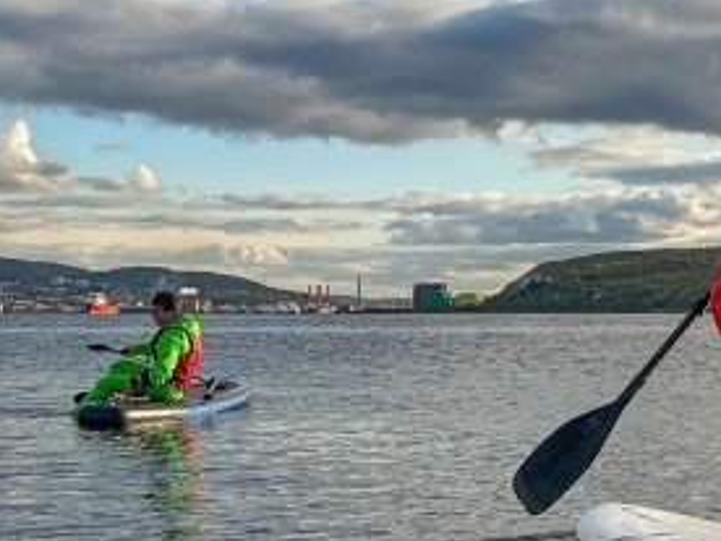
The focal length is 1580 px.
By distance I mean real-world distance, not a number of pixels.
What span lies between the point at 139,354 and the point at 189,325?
3.84 feet

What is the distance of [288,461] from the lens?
2225cm

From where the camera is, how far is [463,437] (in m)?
27.0

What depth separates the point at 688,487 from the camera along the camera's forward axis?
1995cm

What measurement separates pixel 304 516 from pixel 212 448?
25.5 feet

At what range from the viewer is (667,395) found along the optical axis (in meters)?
40.4

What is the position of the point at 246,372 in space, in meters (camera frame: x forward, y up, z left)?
(58.53, -3.78, 4.22)

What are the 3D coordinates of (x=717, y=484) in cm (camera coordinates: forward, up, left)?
(2023, -264, -430)

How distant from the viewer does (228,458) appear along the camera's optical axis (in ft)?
73.0

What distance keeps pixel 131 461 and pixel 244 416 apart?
9.30 meters

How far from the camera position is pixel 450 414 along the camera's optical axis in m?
33.3

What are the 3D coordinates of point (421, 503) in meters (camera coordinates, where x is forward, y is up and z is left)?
(17.66, -2.56, -0.65)

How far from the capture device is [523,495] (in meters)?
11.8

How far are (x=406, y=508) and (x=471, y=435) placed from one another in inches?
420

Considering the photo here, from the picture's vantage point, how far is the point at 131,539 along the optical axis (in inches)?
559

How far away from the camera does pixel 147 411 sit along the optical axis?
26866 millimetres

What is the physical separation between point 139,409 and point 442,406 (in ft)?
35.4

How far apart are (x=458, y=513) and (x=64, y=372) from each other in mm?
42548
